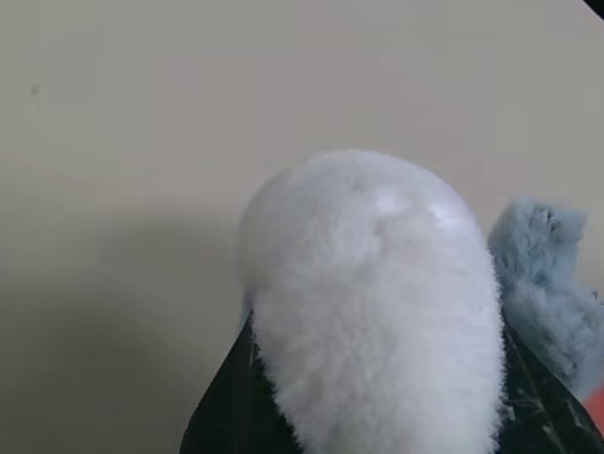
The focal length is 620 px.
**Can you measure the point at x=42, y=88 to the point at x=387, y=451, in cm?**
16.4

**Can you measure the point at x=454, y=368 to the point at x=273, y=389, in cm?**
1.9

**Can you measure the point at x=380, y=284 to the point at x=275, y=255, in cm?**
1.2

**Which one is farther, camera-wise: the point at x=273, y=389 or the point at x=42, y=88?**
point at x=42, y=88

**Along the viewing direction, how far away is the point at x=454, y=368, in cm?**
6.0

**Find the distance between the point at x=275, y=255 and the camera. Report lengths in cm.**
6.8

